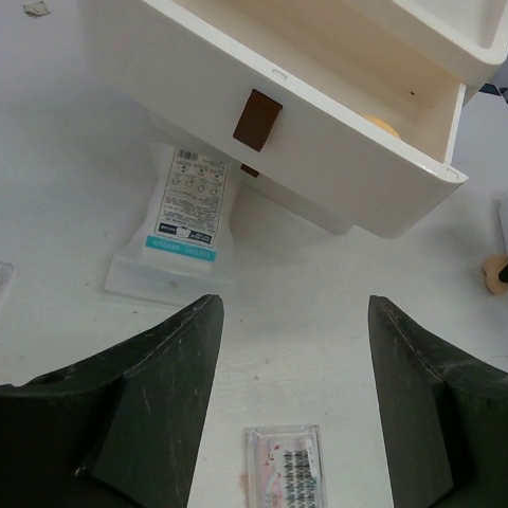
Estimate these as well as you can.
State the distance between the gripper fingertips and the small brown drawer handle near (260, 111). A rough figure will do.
15 cm from the fingertips.
